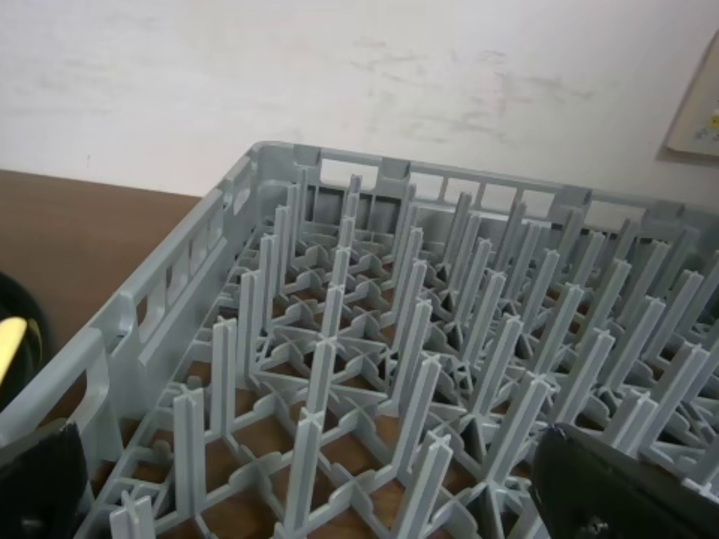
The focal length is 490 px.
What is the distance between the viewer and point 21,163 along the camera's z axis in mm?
591

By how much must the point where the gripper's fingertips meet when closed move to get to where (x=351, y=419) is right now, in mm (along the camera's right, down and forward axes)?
(4, 62, 219)

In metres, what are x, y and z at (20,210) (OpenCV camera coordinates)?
(-0.383, -0.067, 0.510)

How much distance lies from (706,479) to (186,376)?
1.091 feet

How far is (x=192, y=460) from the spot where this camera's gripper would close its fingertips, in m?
0.159

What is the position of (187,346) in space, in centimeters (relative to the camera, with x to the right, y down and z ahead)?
(-11.9, 5.4, 32.7)

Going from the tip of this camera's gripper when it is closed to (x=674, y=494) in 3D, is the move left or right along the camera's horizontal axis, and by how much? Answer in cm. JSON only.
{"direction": "right", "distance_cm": 5.2}

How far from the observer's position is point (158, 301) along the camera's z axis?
0.280 meters

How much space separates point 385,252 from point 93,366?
333mm

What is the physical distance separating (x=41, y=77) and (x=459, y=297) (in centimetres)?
54.0

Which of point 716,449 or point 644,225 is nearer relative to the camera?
point 716,449

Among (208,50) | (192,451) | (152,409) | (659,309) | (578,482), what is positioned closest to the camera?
(578,482)

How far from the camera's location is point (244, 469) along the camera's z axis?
265 millimetres

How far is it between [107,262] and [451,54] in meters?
0.415

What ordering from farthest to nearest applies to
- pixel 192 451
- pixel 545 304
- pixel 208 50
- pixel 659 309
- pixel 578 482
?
1. pixel 208 50
2. pixel 545 304
3. pixel 659 309
4. pixel 192 451
5. pixel 578 482

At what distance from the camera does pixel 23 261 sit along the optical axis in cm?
42.4

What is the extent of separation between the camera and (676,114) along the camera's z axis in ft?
1.820

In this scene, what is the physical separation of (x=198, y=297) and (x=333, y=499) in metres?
0.161

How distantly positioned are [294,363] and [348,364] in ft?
0.130

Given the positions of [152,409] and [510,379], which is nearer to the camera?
[152,409]

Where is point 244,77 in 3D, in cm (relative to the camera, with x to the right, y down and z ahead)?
(-13.0, -21.9, 54.0)

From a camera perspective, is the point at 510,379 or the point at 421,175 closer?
the point at 510,379

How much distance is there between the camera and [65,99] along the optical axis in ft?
1.809

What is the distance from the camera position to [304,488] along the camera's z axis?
231 millimetres

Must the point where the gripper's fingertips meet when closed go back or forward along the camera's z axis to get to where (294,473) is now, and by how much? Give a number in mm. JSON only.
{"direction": "forward", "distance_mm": 132}

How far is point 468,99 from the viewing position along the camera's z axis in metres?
0.549

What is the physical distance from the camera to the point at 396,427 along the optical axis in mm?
323
